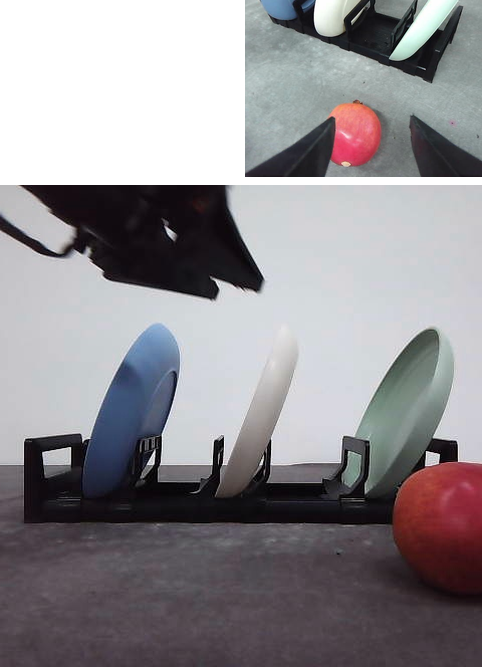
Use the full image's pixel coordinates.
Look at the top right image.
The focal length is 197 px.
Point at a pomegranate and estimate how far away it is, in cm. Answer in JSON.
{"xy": [357, 135], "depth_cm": 23.1}
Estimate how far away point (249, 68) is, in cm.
40.0
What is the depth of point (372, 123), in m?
0.24
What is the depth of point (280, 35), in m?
0.46
